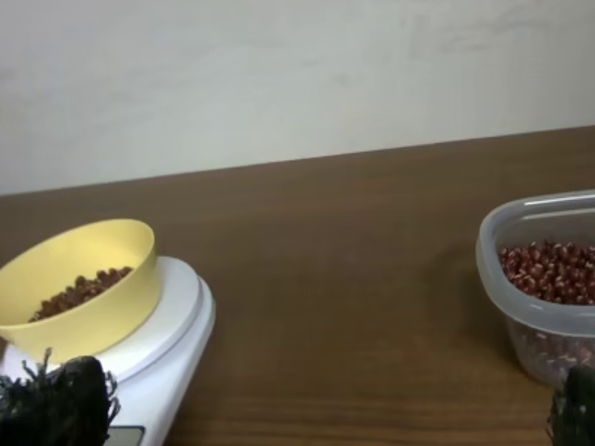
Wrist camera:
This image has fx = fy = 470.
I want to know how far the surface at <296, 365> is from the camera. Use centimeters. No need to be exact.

It's roughly 33 cm from the lens.

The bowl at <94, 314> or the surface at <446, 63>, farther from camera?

I think the surface at <446, 63>.

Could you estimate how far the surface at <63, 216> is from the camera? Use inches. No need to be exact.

Its depth is about 26 in.

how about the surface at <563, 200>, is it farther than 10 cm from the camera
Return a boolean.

True

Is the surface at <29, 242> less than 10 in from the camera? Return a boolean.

False

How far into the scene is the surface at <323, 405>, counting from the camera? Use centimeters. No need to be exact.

It's about 30 cm away.

